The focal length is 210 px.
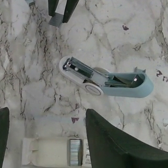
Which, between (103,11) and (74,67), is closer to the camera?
(74,67)

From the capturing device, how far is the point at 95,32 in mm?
290

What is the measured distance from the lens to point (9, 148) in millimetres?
218

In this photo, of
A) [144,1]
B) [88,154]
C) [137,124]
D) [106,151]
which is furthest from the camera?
[144,1]

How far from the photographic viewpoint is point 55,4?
199 mm

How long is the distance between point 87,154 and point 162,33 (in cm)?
21.1

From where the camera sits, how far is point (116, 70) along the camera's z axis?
0.281m

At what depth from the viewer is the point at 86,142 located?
226mm

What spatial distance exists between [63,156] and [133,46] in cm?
17.7

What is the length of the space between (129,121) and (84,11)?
0.163 m

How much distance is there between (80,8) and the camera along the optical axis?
29.6 cm

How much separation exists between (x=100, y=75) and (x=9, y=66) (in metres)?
0.112

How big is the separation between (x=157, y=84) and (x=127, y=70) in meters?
0.045

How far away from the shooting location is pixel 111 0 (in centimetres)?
31.4

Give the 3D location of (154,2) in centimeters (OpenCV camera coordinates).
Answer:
(10.8, -12.5, 33.3)

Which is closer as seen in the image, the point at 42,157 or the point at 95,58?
the point at 42,157

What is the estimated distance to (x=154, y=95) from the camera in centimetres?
28.6

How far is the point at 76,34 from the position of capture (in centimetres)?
28.2

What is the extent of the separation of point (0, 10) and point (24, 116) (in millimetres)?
146

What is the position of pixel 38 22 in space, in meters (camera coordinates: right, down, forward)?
(-0.062, -0.083, 0.272)

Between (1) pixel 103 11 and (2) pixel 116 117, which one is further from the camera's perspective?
(1) pixel 103 11

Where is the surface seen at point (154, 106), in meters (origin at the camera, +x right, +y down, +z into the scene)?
(0.091, 0.029, 0.281)

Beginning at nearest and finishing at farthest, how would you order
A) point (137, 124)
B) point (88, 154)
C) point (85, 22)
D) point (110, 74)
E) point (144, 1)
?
point (88, 154), point (110, 74), point (137, 124), point (85, 22), point (144, 1)
